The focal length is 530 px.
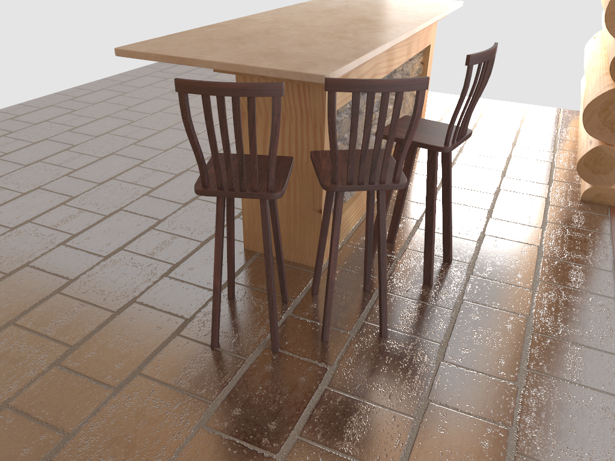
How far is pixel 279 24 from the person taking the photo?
3481mm

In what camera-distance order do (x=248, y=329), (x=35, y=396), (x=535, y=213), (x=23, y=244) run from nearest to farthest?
(x=35, y=396), (x=248, y=329), (x=23, y=244), (x=535, y=213)

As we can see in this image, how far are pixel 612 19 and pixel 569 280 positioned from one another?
69.3 inches

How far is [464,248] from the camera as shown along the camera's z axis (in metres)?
3.49

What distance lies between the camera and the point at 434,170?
2.86m

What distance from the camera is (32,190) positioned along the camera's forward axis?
4134 mm

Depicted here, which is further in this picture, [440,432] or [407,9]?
[407,9]

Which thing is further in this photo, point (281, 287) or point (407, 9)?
point (407, 9)

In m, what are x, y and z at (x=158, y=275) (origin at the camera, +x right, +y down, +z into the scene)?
(-0.89, 0.27, 3.17)

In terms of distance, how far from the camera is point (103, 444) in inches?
83.9

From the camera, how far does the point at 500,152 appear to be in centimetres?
502

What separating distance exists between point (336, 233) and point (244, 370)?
78 cm

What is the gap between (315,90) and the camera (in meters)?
2.74

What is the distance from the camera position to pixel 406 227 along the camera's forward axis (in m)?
3.73

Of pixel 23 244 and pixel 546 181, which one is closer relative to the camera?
pixel 23 244

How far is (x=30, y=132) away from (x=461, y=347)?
182 inches

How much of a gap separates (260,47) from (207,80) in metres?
4.64

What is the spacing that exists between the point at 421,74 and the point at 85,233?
10.4ft

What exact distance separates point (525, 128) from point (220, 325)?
4284 mm

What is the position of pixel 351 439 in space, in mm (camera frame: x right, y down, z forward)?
(180, 853, 2171)

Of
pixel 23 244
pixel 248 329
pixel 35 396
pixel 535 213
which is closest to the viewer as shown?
pixel 35 396

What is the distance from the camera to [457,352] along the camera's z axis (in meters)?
2.63

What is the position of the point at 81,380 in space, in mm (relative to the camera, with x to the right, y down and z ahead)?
(-1030, 683, 2426)
